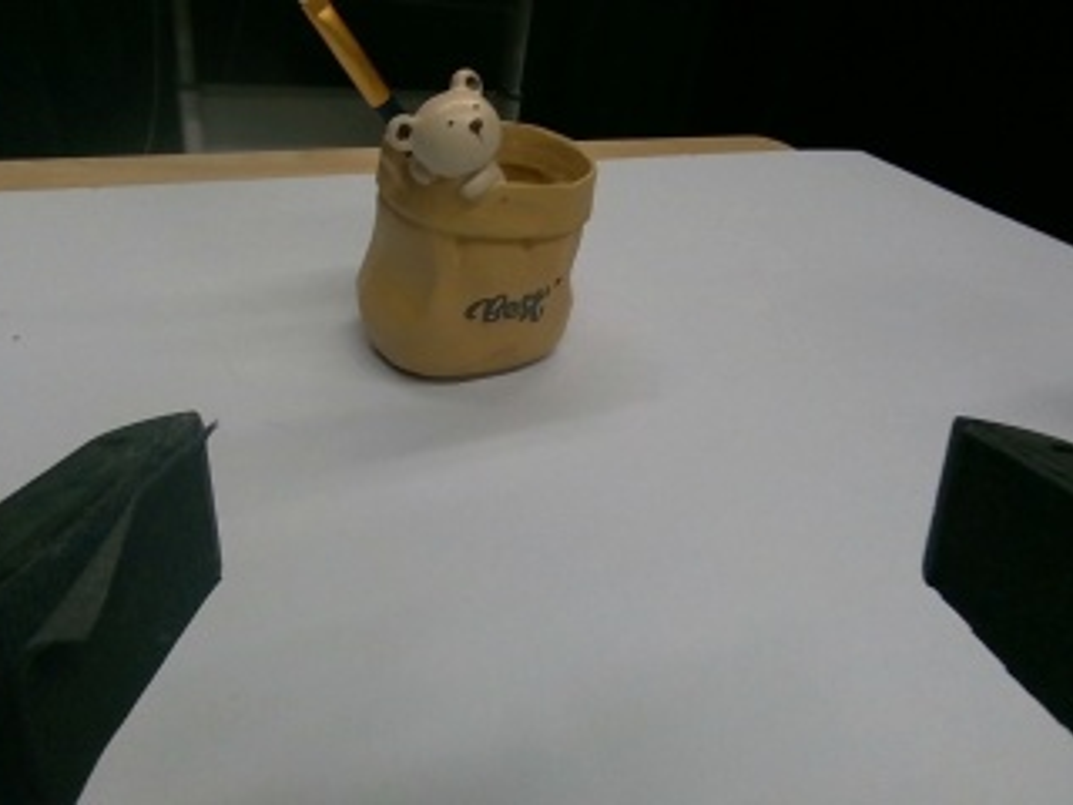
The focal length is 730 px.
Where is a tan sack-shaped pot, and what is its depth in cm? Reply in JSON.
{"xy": [461, 280], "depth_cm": 24.8}
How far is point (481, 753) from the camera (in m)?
0.16
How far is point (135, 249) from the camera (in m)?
0.32
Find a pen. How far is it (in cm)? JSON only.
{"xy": [360, 58], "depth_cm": 21.6}
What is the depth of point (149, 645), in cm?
7.2
